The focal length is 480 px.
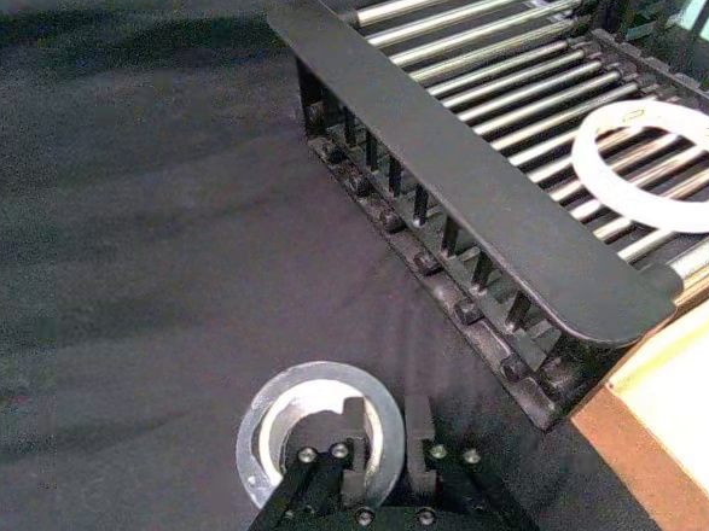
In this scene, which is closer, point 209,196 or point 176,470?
point 176,470

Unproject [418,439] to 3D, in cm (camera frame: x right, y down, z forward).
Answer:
(2.2, 5.9, 16.1)

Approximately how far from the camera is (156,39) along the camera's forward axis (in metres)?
0.403

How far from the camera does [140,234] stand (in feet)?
0.873

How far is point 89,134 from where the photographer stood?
0.324 meters

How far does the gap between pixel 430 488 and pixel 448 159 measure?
0.355 ft

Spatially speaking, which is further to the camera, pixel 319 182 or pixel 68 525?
pixel 319 182

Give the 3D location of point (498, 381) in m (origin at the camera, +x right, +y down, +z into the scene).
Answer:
(0.062, 0.051, 0.204)

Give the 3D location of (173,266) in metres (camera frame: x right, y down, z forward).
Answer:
(-0.095, 0.000, 0.252)

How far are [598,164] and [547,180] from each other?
0.027 m

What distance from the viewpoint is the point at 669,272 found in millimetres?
138

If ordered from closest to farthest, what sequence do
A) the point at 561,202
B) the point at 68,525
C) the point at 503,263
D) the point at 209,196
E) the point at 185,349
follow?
the point at 503,263, the point at 68,525, the point at 185,349, the point at 561,202, the point at 209,196

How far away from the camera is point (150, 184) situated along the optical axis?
0.958ft

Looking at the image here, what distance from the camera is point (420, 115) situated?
17.7 centimetres

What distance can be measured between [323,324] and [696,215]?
187 millimetres

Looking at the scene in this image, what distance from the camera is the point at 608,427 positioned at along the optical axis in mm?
170

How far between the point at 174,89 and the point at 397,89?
0.761 ft

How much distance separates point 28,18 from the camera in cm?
43.2

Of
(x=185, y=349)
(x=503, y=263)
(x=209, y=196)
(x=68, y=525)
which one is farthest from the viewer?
(x=209, y=196)

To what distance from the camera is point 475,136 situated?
0.548ft

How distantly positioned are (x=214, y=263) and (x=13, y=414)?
10.7 centimetres

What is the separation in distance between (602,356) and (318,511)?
0.094 metres

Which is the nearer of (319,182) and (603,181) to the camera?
(603,181)
